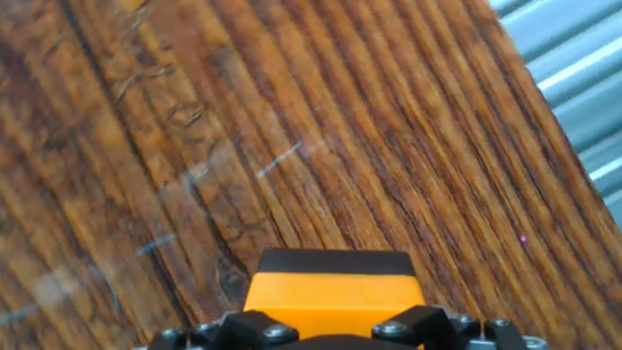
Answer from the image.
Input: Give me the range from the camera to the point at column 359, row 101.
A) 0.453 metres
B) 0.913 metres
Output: A
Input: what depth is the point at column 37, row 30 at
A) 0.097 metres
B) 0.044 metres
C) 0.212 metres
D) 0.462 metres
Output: D
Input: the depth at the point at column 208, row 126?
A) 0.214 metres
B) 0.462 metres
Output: B
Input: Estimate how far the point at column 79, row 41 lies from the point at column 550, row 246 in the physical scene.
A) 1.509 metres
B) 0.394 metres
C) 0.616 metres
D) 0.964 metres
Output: B
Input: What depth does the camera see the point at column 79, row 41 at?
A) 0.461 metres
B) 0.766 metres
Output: A
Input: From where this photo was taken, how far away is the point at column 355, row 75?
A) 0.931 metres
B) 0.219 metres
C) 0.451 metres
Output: C
